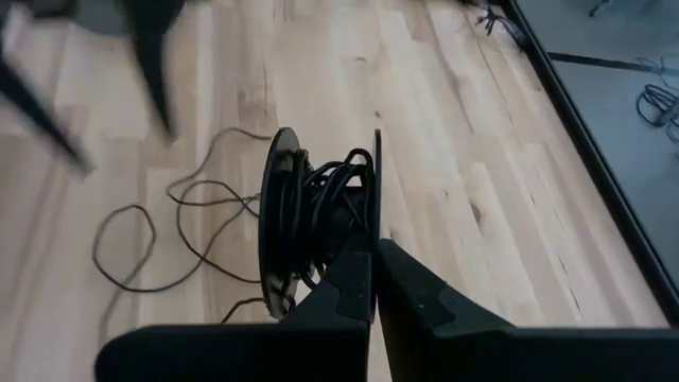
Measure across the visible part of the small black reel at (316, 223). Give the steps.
Real size ≈ 3.9 cm
Endpoints: (259, 222), (379, 226)
Size in pixels = √((379 − 259)² + (226 − 222)²) = 120 px
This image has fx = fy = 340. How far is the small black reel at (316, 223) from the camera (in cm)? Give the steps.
Distance = focal length × real size ÷ size in pixels = 340 × 3.9 ÷ 120 = 11.1 cm
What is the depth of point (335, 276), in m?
0.076
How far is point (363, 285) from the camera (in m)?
0.072
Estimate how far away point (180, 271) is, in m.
0.298
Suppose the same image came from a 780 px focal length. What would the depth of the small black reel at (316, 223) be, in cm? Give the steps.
Distance = focal length × real size ÷ size in pixels = 780 × 3.9 ÷ 120 = 25.4 cm
